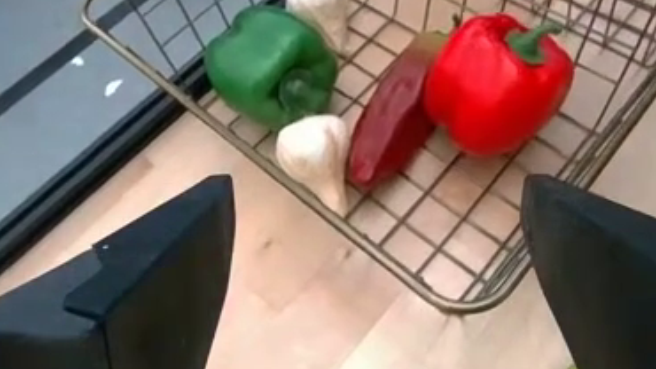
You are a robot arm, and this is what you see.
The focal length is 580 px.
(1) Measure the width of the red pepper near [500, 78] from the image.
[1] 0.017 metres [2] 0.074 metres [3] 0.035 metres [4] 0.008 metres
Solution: 2
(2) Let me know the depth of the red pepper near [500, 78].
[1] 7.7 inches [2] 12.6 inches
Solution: 2
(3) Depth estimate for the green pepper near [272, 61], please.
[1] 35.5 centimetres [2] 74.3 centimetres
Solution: 1
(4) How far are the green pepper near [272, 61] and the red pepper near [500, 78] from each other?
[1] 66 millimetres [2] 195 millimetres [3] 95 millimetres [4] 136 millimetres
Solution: 4
